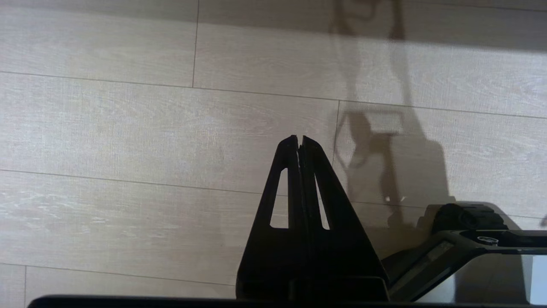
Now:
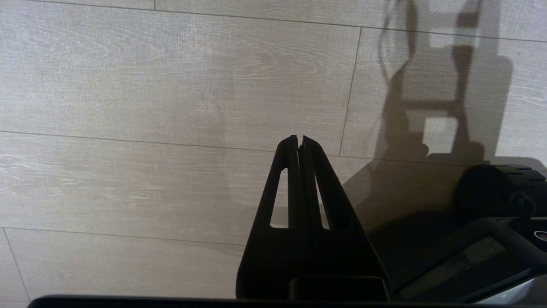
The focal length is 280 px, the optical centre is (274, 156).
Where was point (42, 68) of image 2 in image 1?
[102, 126]
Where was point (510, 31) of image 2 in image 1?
[445, 104]
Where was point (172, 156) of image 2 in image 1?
[190, 197]
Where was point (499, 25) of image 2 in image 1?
[436, 100]
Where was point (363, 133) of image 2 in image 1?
[347, 180]
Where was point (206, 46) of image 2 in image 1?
[226, 112]
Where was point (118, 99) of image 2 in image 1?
[154, 149]
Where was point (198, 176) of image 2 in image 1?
[210, 216]
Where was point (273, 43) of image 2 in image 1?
[275, 110]
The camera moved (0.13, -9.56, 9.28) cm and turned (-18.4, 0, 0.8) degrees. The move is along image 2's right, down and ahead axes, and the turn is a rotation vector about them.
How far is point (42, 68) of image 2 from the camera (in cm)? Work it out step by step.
Same point in image 1: (102, 126)
Lens distortion: small
With the camera's turn undone = (102, 126) rotated by (18.4, 0, -0.8) degrees = (85, 31)
Parallax in x = 85 - 42 = 43 px
Pixels from centre = 85 - 274 = -189 px
Depth = (focal length * move right - pixels from centre * move ahead) / parallax = (280 * 0.13 - (-189) * 9.28) / 43 = (36.4 - (-1753.92)) / 43 = 1790.32 / 43 = 41.6 cm
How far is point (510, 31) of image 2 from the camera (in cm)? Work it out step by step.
Same point in image 1: (445, 104)
Lens distortion: small
With the camera's turn undone = (445, 104) rotated by (18.4, 0, -0.8) degrees = (465, -2)
Parallax in x = 465 - 510 = -45 px
Pixels from centre = 465 - 274 = 191 px
Depth = (focal length * move right - pixels from centre * move ahead) / parallax = (280 * 0.13 - 191 * 9.28) / (-45) = (36.4 - 1772.48) / (-45) = -1736.08 / (-45) = 38.6 cm
